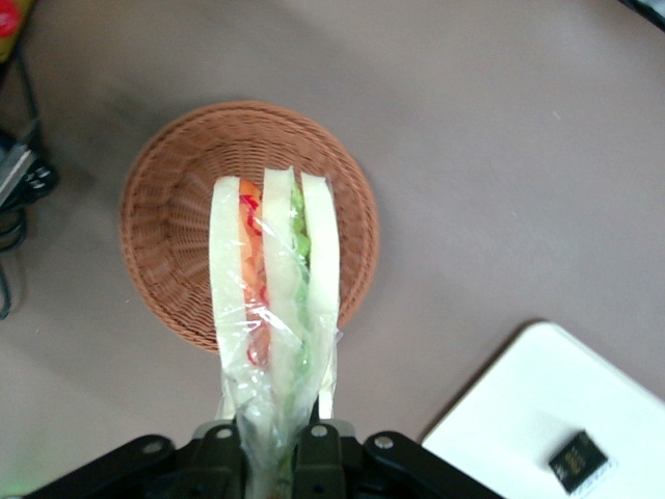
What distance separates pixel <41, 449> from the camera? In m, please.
approximately 0.593 m

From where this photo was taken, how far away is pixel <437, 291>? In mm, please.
approximately 514 mm

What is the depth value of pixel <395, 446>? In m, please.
approximately 0.110 m

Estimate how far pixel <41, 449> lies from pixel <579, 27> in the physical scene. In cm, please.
approximately 89.5 cm

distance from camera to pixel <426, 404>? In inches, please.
approximately 21.8 in

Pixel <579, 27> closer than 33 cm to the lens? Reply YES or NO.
NO

